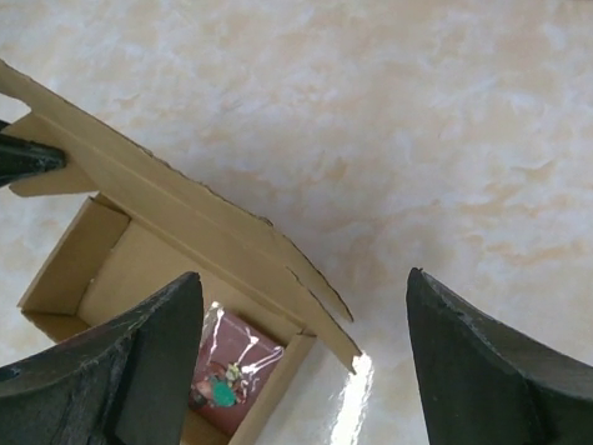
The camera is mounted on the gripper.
**how far away is the spot at pixel column 323, row 224 from the camera in this shot**
0.361 meters

**camera to the spot at pixel column 147, row 101 distance pls**
0.444 meters

**At what distance from the camera does the spot at pixel column 337, row 429 appear?**
0.320 meters

**Can you see whether the spot at pixel column 456, row 393 or the spot at pixel column 267, row 141 is farther from the camera?**
the spot at pixel column 267, row 141

**Range to the spot at pixel column 16, row 63?**
0.513 meters

**What is the Euclidean distance between the spot at pixel column 16, row 63 and the spot at pixel column 456, row 393?**
0.562 meters

